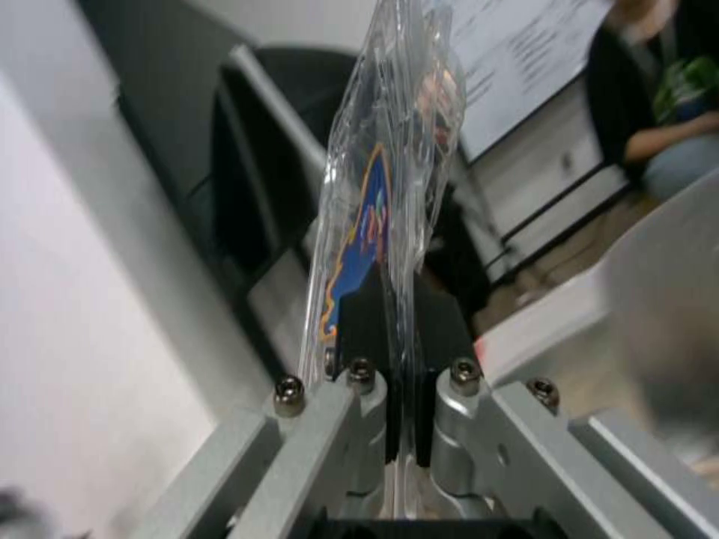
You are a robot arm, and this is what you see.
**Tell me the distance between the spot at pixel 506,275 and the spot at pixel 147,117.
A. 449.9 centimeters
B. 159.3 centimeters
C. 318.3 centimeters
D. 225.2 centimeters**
D.

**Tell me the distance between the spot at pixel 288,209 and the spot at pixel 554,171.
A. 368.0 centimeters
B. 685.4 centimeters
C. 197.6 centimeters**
C.

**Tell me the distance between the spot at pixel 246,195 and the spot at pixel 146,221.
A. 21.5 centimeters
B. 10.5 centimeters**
A.

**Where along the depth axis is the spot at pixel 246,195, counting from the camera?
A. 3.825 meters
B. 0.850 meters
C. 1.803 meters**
B.

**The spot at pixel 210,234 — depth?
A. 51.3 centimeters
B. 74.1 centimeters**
B.

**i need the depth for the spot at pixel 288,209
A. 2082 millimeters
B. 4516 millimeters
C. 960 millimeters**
C.

